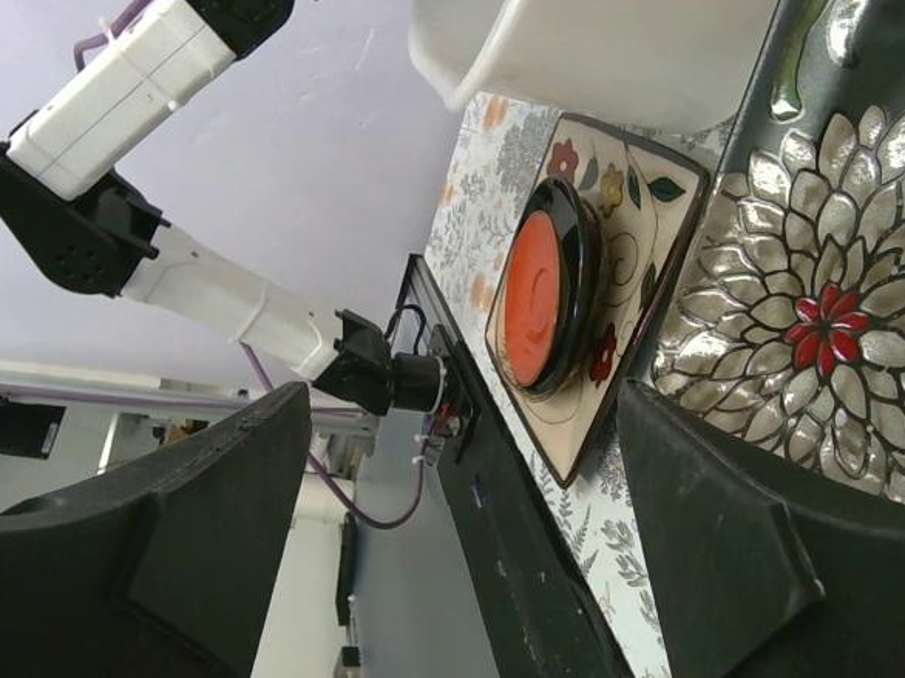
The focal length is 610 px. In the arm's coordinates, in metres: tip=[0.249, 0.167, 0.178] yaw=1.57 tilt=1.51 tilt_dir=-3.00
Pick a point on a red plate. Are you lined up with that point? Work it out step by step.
Red plate: pixel (528, 311)
Spot straight below the gripper: (811, 450)
Error right in the picture ≈ -0.215 m
Error up in the picture ≈ 0.178 m
Picture right, in the arm's axes = (cos(yaw), sin(yaw)) = (cos(1.57), sin(1.57)) = (0.001, 1.000)
Picture up, in the arm's axes = (-sin(yaw), cos(yaw)) = (-1.000, 0.001)
Move = error right × picture right + error up × picture up = -0.215 × (0.001, 1.000) + 0.178 × (-1.000, 0.001) = (-0.178, -0.215) m
Target = tip + move = (0.249, 0.167) + (-0.178, -0.215) = (0.071, -0.048) m
Length of the move = √((-0.178)² + (-0.215)²) = 0.279 m
Lined up (within 0.02 m)? 0.279 ≥ 0.02, so no
